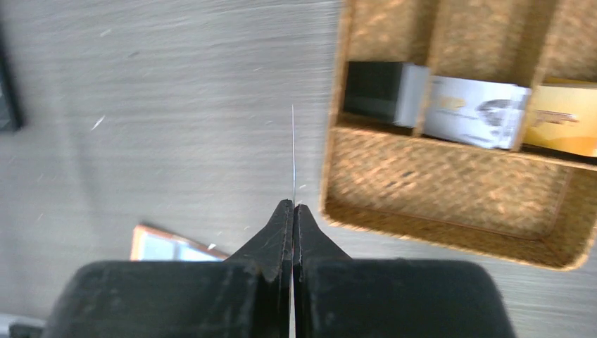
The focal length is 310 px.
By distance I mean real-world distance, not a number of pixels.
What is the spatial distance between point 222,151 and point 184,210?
112 millimetres

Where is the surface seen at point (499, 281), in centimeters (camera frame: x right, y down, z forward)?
(24.2, 13.5, 36.6)

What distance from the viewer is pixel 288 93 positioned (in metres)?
0.360

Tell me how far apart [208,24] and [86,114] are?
0.226 metres

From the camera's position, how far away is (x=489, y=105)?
10.39 inches

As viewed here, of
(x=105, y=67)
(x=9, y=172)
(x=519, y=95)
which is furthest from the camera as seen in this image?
(x=9, y=172)

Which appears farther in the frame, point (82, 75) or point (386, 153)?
point (82, 75)

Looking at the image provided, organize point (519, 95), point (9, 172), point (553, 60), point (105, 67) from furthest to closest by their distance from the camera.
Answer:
point (9, 172)
point (105, 67)
point (553, 60)
point (519, 95)

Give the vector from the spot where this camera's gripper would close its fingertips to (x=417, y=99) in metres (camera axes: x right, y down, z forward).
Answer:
(0.109, -0.081, 0.126)

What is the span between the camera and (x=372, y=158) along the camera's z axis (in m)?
0.354

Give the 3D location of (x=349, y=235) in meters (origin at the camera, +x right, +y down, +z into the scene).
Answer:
(0.063, 0.084, 0.392)

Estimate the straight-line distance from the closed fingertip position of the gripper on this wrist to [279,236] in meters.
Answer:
0.056

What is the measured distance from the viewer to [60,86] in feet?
1.399

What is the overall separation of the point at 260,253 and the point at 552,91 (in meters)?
0.317

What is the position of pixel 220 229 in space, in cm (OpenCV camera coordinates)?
(-11.3, 8.4, 43.2)

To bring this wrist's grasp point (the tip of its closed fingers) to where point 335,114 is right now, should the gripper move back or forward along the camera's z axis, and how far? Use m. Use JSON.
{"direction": "forward", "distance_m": 0.153}

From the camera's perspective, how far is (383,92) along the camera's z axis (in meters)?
0.290

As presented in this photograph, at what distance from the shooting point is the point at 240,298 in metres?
0.032

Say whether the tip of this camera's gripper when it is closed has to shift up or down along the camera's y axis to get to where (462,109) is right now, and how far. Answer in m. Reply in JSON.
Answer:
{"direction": "up", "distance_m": 0.073}

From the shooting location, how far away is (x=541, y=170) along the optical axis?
0.318m

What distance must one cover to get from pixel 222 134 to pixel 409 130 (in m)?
0.227

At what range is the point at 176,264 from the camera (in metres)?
0.034

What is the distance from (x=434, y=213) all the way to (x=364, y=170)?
95mm

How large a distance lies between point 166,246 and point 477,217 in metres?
0.426

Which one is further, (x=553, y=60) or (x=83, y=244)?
(x=83, y=244)

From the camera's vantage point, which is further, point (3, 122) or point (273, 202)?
point (3, 122)

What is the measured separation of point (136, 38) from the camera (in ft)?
1.254
